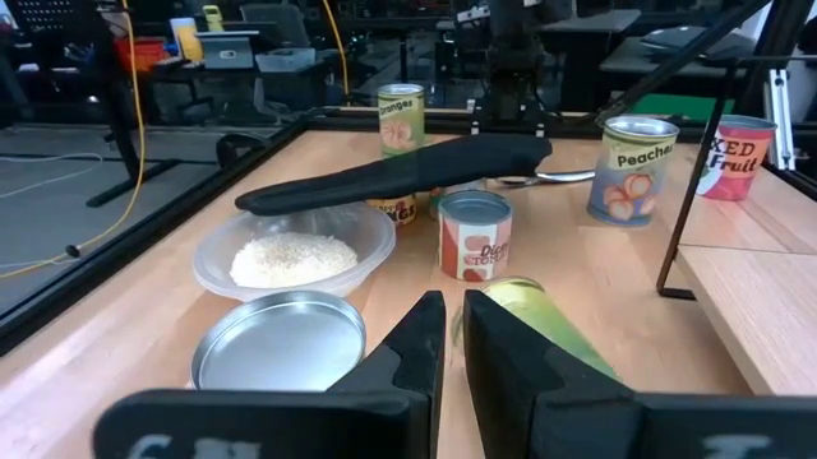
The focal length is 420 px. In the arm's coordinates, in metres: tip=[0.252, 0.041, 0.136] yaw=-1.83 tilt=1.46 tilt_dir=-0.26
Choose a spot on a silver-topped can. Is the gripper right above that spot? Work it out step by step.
Silver-topped can: pixel (640, 135)
Spot straight below the gripper: below the picture
Error right in the picture ≈ 0.204 m
Error up in the picture ≈ 0.301 m
Picture right, in the arm's axes = (cos(yaw), sin(yaw)) = (cos(-1.83), sin(-1.83)) = (-0.256, -0.967)
Picture up, in the arm's axes = (-sin(yaw), cos(yaw)) = (0.967, -0.256)
Move = error right × picture right + error up × picture up = 0.204 × (-0.256, -0.967) + 0.301 × (0.967, -0.256) = (0.239, -0.274) m
Target = tip + move = (0.252, 0.041) + (0.239, -0.274) = (0.491, -0.233) m
Length of the move = √(0.239² + (-0.274)²) = 0.364 m
Lined up (within 0.02 m)? 0.364 ≥ 0.02, so no
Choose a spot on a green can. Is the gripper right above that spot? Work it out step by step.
Green can: pixel (401, 103)
Spot straight below the gripper: below the picture
Error right in the picture ≈ -0.025 m
Error up in the picture ≈ 0.422 m
Picture right, in the arm's axes = (cos(yaw), sin(yaw)) = (cos(-1.83), sin(-1.83)) = (-0.256, -0.967)
Picture up, in the arm's axes = (-sin(yaw), cos(yaw)) = (0.967, -0.256)
Move = error right × picture right + error up × picture up = -0.025 × (-0.256, -0.967) + 0.422 × (0.967, -0.256) = (0.414, -0.084) m
Target = tip + move = (0.252, 0.041) + (0.414, -0.084) = (0.666, -0.043) m
Length of the move = √(0.414² + (-0.084)²) = 0.422 m
Lined up (within 0.02 m)? 0.422 ≥ 0.02, so no
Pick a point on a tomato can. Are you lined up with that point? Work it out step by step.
Tomato can: pixel (475, 211)
Spot straight below the gripper: below the picture
Error right in the picture ≈ 0.042 m
Error up in the picture ≈ 0.229 m
Picture right, in the arm's axes = (cos(yaw), sin(yaw)) = (cos(-1.83), sin(-1.83)) = (-0.256, -0.967)
Picture up, in the arm's axes = (-sin(yaw), cos(yaw)) = (0.967, -0.256)
Move = error right × picture right + error up × picture up = 0.042 × (-0.256, -0.967) + 0.229 × (0.967, -0.256) = (0.211, -0.099) m
Target = tip + move = (0.252, 0.041) + (0.211, -0.099) = (0.463, -0.058) m
Length of the move = √(0.211² + (-0.099)²) = 0.233 m
Lined up (within 0.02 m)? 0.233 ≥ 0.02, so no
